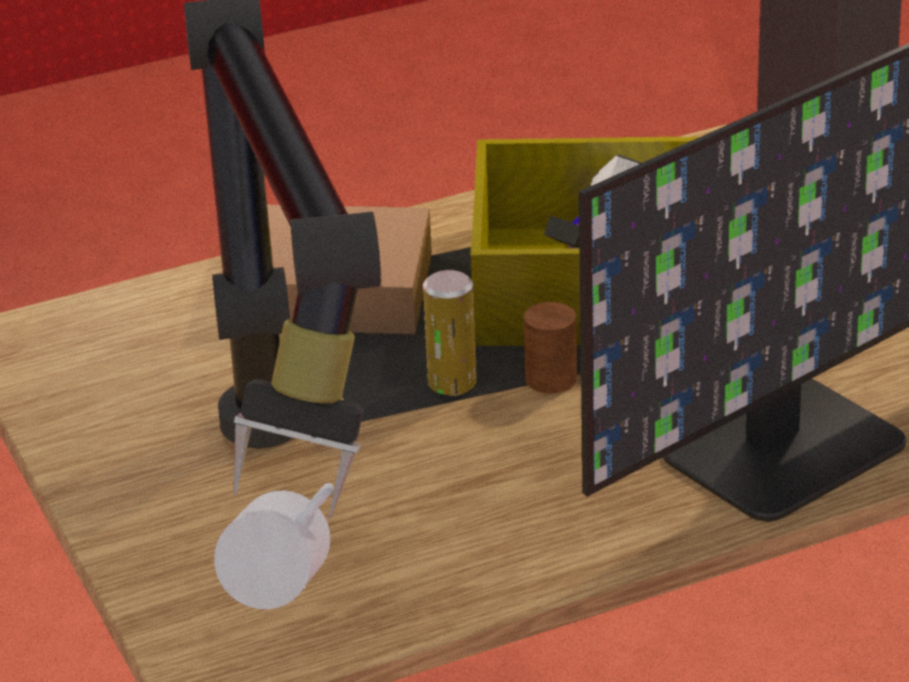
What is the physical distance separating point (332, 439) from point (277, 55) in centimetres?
314.3

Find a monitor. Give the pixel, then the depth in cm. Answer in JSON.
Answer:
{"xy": [749, 296], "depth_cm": 266.1}

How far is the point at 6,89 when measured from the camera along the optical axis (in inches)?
213.10

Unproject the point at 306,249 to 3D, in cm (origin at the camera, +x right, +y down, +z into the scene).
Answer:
(-13.3, -8.2, 241.2)

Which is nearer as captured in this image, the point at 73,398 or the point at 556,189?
the point at 73,398

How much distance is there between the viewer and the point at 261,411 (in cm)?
246.8

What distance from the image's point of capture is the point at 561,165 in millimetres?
3159

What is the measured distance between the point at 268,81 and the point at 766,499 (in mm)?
660

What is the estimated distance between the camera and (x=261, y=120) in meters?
2.562

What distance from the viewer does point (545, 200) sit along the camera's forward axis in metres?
3.186

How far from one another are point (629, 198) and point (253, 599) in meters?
0.508

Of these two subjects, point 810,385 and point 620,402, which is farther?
point 810,385

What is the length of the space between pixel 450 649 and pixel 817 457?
468 mm

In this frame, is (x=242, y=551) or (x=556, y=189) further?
(x=556, y=189)

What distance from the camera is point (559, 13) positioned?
5638 millimetres

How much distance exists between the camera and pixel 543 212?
3.196 meters

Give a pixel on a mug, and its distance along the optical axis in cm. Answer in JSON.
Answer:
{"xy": [274, 548], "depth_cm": 245.4}

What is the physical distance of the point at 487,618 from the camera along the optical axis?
2602 mm

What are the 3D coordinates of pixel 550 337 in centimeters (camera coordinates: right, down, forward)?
(10.3, -0.4, 288.0)
